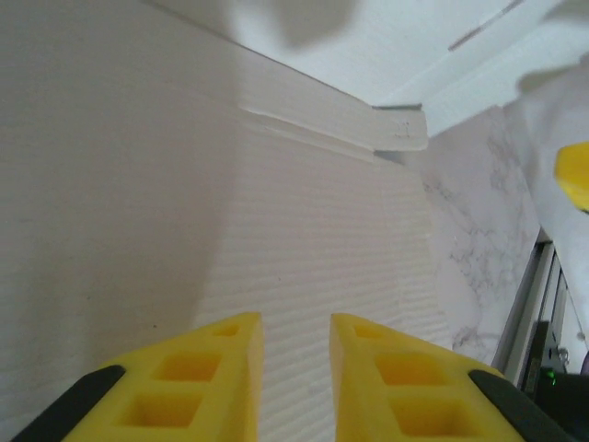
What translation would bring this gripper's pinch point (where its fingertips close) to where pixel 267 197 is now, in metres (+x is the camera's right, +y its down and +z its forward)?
(-0.010, -0.037, 0.033)

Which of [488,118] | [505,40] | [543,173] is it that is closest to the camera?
[505,40]

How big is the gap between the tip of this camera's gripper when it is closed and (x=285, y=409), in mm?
35

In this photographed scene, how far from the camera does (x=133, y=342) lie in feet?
0.280

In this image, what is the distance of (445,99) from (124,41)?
174mm

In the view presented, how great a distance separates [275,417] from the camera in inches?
4.33

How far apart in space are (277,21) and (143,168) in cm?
7.5

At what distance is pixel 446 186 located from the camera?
261mm

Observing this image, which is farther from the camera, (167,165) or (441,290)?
(441,290)

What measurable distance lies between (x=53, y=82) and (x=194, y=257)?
0.181ft

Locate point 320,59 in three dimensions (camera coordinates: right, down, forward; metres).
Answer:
(0.012, -0.069, 0.154)

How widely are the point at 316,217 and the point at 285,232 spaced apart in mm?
20

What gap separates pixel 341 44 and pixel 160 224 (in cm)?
10.4

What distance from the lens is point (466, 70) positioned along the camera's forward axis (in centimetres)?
17.8

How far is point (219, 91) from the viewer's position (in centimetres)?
12.3

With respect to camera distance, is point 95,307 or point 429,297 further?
point 429,297

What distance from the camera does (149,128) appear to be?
0.101 metres

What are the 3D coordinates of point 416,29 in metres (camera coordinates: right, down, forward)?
(0.049, -0.076, 0.142)

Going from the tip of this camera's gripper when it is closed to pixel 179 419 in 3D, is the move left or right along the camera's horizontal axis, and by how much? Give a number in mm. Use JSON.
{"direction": "left", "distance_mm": 20}

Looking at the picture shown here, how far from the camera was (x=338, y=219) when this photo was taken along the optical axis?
15.6 cm

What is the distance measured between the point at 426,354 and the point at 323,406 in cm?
7.0

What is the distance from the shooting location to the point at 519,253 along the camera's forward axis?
372 mm

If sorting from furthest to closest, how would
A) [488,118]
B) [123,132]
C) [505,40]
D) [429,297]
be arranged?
1. [488,118]
2. [429,297]
3. [505,40]
4. [123,132]

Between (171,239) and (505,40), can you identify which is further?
(505,40)

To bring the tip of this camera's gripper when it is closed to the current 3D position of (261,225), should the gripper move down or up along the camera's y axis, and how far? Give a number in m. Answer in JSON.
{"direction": "up", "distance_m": 0.028}

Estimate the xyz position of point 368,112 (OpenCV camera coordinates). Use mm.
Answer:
(41, -59, 198)

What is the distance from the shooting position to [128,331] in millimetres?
85
